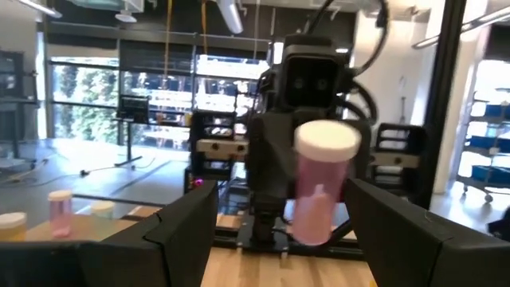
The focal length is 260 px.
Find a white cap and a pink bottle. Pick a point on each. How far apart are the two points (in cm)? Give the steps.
White cap: pixel (327, 139), depth ≈ 10.8 cm
Pink bottle: pixel (59, 198), depth ≈ 34.0 cm
Offset across the image ≈ 30.2 cm
Depth offset = 34.0 - 10.8 = 23.2 cm
Total distance = √(offset across the image² + depth offset²) = √(30.2² + 23.2²) = 38.1 cm
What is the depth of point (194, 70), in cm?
426.9
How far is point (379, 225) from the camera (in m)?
0.080
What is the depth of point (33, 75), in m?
3.648
